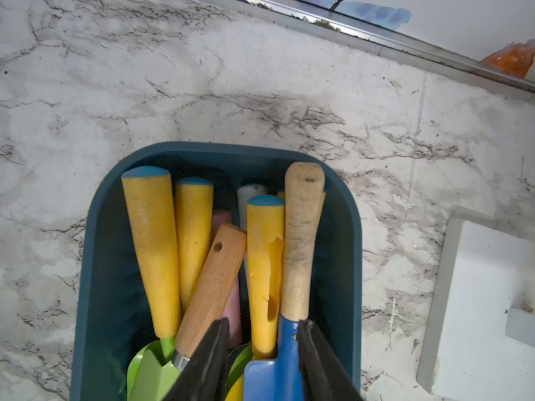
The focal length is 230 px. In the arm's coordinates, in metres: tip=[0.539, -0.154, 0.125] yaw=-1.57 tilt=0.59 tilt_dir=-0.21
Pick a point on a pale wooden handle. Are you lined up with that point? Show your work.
Pale wooden handle: pixel (222, 263)
Spot straight below the gripper: (251, 295)
Offset right in the picture ≈ -0.019 m
Offset up in the picture ≈ 0.020 m
Picture right, in the arm's axes = (cos(yaw), sin(yaw)) = (cos(-1.57), sin(-1.57)) = (0.001, -1.000)
Picture up, in the arm's axes = (-sin(yaw), cos(yaw)) = (1.000, 0.001)
Move = offset right * picture right + offset up * picture up = -0.019 * (0.001, -1.000) + 0.020 * (1.000, 0.001) = (0.020, 0.019) m
Target = tip + move = (0.539, -0.154) + (0.020, 0.019) = (0.559, -0.135) m
Distance to move = sqrt(0.020^2 + 0.019^2) = 0.028 m
Lined up (within 0.02 m)? 0.028 >= 0.02, so no
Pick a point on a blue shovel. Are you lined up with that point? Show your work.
Blue shovel: pixel (271, 378)
Spot straight below the gripper: (251, 295)
Offset right in the picture ≈ 0.014 m
Offset up in the picture ≈ -0.050 m
Picture right, in the arm's axes = (cos(yaw), sin(yaw)) = (cos(-1.57), sin(-1.57)) = (0.001, -1.000)
Picture up, in the arm's axes = (-sin(yaw), cos(yaw)) = (1.000, 0.001)
Move = offset right * picture right + offset up * picture up = 0.014 * (0.001, -1.000) + (-0.050) * (1.000, 0.001) = (-0.050, -0.014) m
Target = tip + move = (0.539, -0.154) + (-0.050, -0.014) = (0.489, -0.168) m
Distance to move = sqrt((-0.050)^2 + (-0.014)^2) = 0.052 m
Lined up (within 0.02 m)? 0.052 >= 0.02, so no
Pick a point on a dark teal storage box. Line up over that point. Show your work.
Dark teal storage box: pixel (113, 312)
Spot straight below the gripper: (251, 295)
Offset right in the picture ≈ -0.089 m
Offset up in the picture ≈ -0.010 m
Picture right, in the arm's axes = (cos(yaw), sin(yaw)) = (cos(-1.57), sin(-1.57)) = (0.001, -1.000)
Picture up, in the arm's axes = (-sin(yaw), cos(yaw)) = (1.000, 0.001)
Move = offset right * picture right + offset up * picture up = -0.089 * (0.001, -1.000) + (-0.010) * (1.000, 0.001) = (-0.010, 0.089) m
Target = tip + move = (0.539, -0.154) + (-0.010, 0.089) = (0.529, -0.065) m
Distance to move = sqrt((-0.010)^2 + 0.089^2) = 0.090 m
Already lined up (within 0.02 m)? 0.090 >= 0.02, so no
